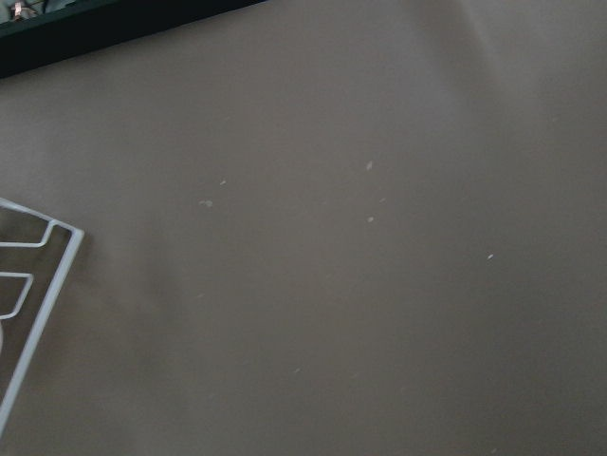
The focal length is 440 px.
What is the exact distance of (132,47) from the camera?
0.450 m

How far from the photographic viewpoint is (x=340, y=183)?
42.7 centimetres

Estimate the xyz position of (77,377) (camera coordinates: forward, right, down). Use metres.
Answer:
(0.403, -0.208, 0.134)

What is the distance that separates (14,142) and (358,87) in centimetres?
34.6

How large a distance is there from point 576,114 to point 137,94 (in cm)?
43.7

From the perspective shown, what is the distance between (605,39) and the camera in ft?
1.464

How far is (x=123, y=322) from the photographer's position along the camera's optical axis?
1.344 ft

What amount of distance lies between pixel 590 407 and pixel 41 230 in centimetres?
53.5

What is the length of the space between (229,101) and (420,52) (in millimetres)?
199

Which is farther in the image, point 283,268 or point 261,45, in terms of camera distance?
point 261,45

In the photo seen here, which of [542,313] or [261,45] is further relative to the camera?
[261,45]

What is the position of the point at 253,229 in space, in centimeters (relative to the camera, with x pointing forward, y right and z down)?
(42.1, -4.8, -0.1)

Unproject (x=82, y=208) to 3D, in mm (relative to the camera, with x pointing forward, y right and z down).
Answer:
(426, -213, -21)

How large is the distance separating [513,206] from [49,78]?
47.8 cm

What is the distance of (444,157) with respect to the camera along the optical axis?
0.429m

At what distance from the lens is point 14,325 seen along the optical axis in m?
0.411

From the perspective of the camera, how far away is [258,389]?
399 millimetres

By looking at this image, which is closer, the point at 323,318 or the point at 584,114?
the point at 323,318

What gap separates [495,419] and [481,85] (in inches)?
12.45

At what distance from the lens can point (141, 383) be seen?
402 millimetres

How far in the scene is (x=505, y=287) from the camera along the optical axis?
0.410m
